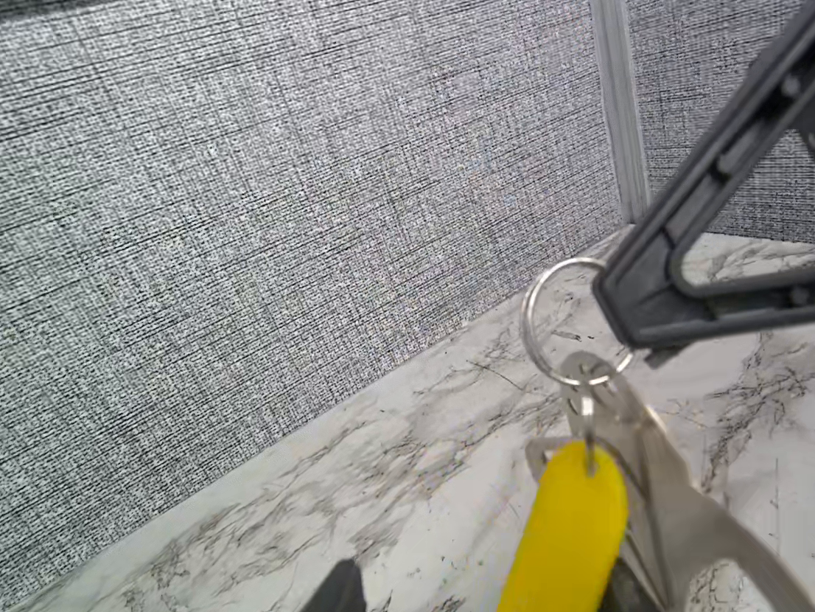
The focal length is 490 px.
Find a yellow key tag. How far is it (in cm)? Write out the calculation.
Pixel: (564, 590)
Edge pixels: (513, 565), (601, 596)
Size in pixels = √((601 - 513)² + (596 - 565)²) = 93 px
True size ≈ 1.6 cm
Depth = focal length × true size / size in pixels = 490 × 1.6 / 93 = 8.4 cm
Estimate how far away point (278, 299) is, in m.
0.589
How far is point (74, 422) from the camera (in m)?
0.499
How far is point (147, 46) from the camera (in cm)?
47.6
